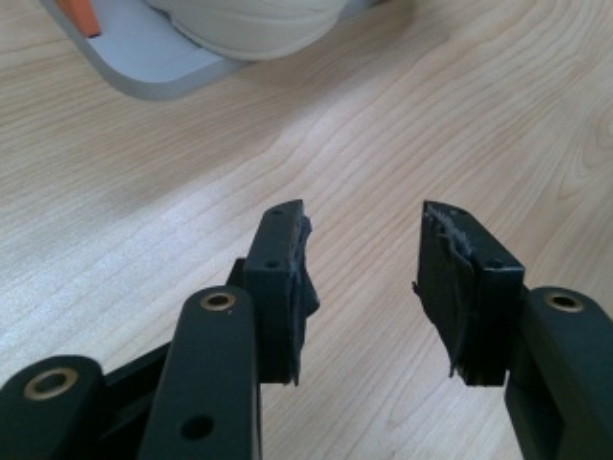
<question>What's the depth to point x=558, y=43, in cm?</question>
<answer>Approximately 32.7 cm</answer>
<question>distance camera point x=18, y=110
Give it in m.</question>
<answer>Approximately 0.162 m</answer>
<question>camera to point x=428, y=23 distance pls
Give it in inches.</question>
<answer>Approximately 10.7 in</answer>
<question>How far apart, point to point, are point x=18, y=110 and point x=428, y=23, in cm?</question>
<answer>Approximately 23.9 cm</answer>
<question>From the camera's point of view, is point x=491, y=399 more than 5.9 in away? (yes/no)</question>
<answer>Yes</answer>
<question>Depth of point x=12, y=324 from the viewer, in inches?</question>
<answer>Approximately 5.5 in</answer>
